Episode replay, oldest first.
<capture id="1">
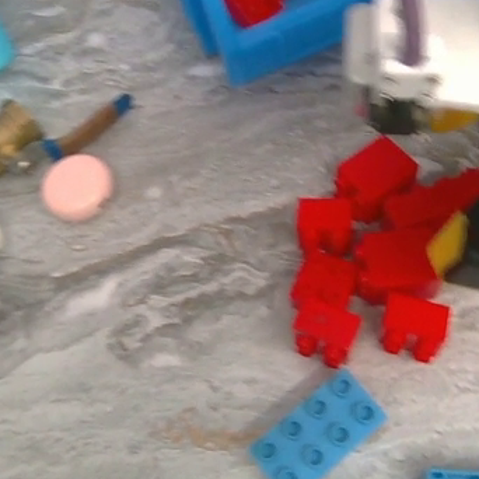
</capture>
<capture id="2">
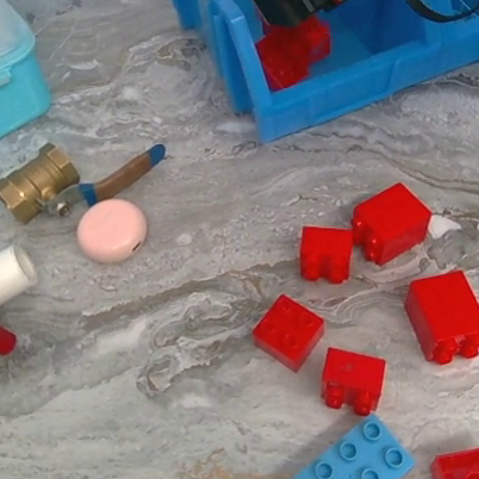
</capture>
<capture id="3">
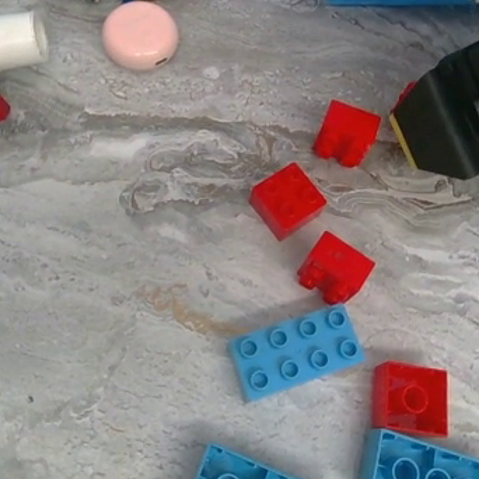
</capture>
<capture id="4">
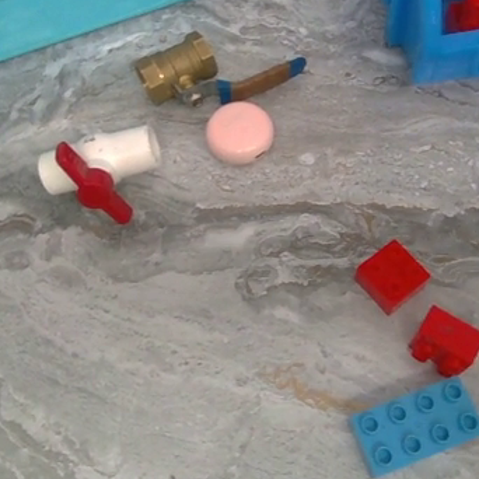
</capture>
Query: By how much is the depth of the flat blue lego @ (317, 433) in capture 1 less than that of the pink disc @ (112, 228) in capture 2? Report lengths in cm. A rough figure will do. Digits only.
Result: 12
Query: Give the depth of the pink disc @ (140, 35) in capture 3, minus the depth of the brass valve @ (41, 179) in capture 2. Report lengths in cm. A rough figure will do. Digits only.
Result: -6
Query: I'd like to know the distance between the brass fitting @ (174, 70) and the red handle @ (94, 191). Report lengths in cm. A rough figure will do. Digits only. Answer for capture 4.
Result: 12
